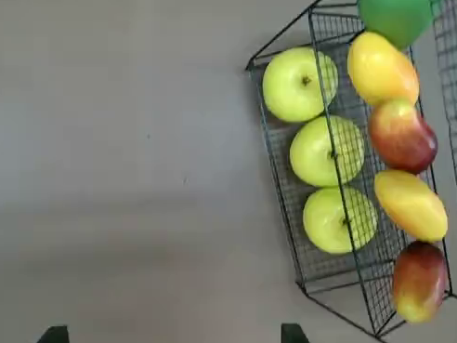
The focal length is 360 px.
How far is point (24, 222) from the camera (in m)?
0.65
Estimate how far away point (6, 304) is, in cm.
67.0
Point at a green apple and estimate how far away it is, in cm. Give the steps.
Location: (313, 158)
Edge pixels: (290, 151), (364, 151)
Size in pixels = 364 − 290 = 74 px
Physical size ≈ 10.7 cm
Depth = focal length × physical size / size in pixels = 360 × 10.7 / 74 = 52.1 cm
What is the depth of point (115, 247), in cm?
65.3
